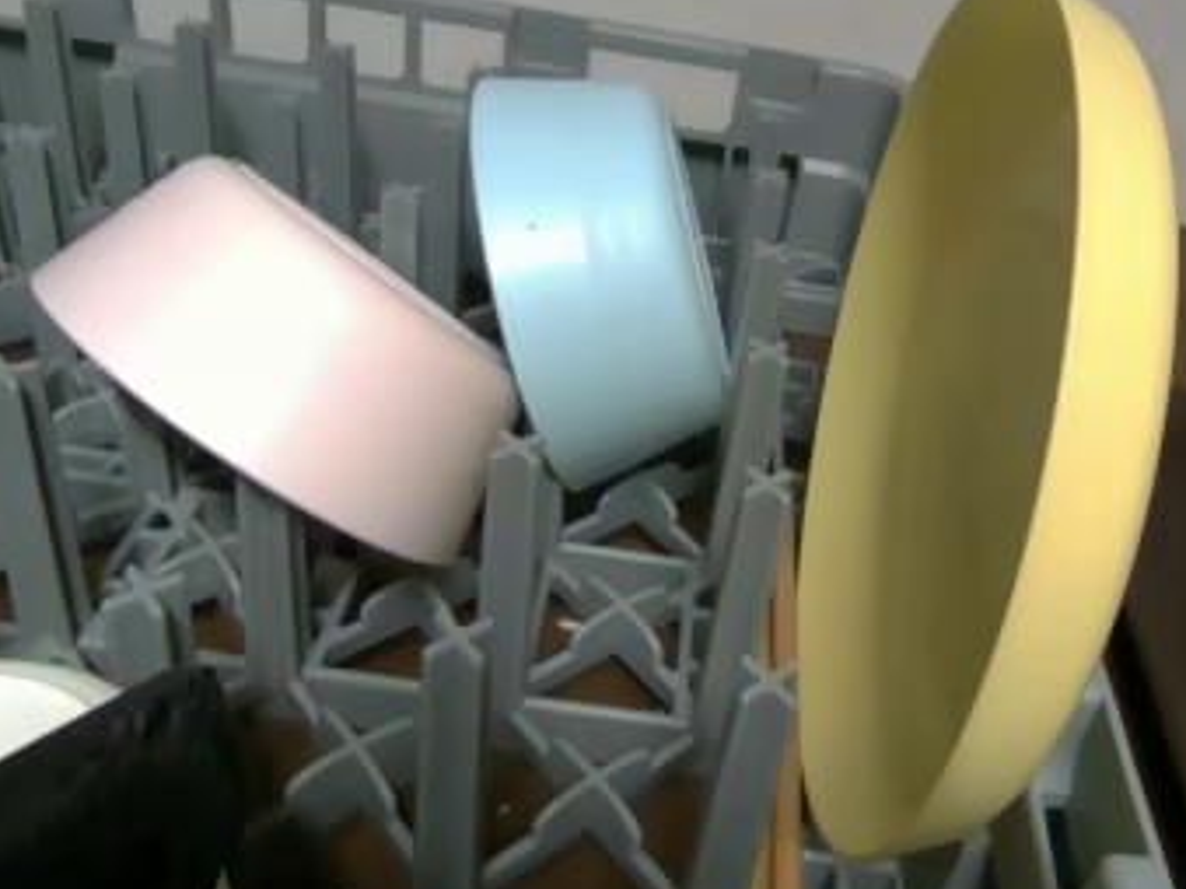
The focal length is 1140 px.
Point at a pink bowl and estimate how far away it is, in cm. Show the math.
Position in the image: (257, 330)
Edges: (217, 452), (362, 250)
Apparent size = √((362 − 217)² + (452 − 250)²) = 249 px
Real size ≈ 5.4 cm
Depth = focal length × real size ÷ apparent size = 1140 × 5.4 ÷ 249 = 24.7 cm
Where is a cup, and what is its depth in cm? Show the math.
Position in the image: (593, 239)
Edges: (551, 81), (645, 457)
Apparent size = √((645 − 551)² + (457 − 81)²) = 388 px
Real size ≈ 10.1 cm
Depth = focal length × real size ÷ apparent size = 1140 × 10.1 ÷ 388 = 29.7 cm
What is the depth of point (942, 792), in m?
0.177
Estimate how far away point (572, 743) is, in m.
0.276
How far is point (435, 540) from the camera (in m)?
0.258
